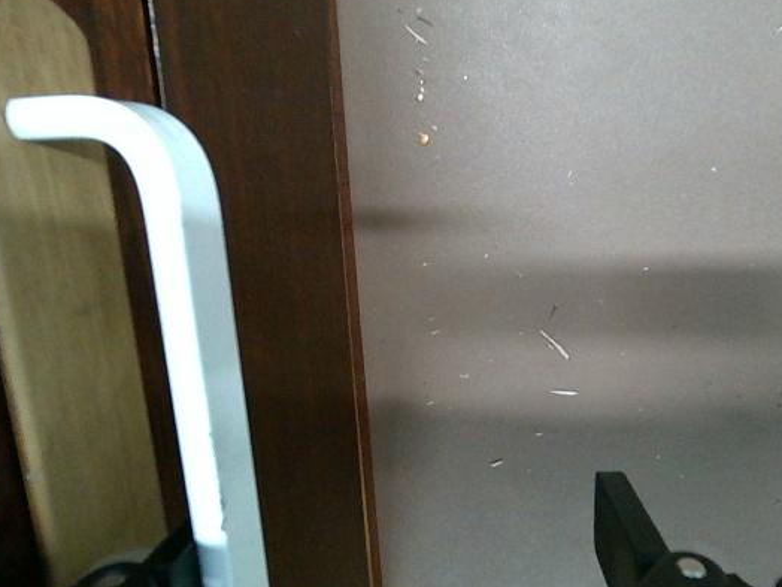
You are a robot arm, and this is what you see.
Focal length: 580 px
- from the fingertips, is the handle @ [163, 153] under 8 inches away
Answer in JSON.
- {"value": true}
